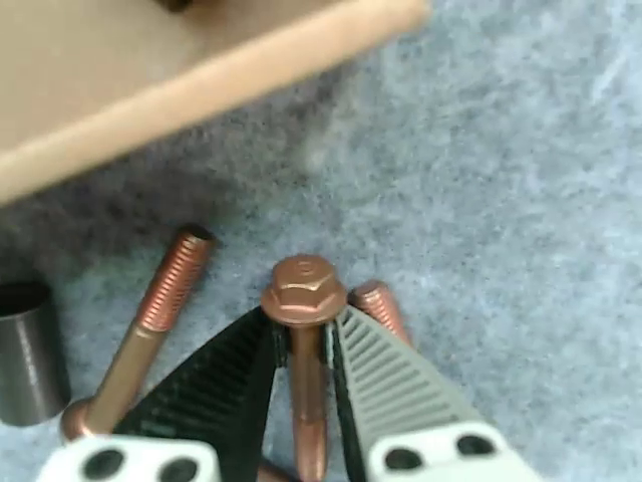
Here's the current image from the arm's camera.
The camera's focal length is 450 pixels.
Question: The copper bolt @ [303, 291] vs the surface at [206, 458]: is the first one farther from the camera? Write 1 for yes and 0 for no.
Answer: 1

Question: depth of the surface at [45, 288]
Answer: Approx. 12.0 centimeters

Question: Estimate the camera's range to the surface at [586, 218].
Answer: Approx. 11.1 centimeters

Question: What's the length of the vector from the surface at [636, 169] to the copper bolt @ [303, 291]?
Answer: Approx. 8.3 centimeters

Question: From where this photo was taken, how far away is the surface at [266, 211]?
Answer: Approx. 11.3 centimeters

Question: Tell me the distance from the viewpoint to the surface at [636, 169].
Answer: Approx. 10.6 centimeters

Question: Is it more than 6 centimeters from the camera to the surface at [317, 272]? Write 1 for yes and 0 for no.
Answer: 1

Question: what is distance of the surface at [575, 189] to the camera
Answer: Approx. 10.8 centimeters

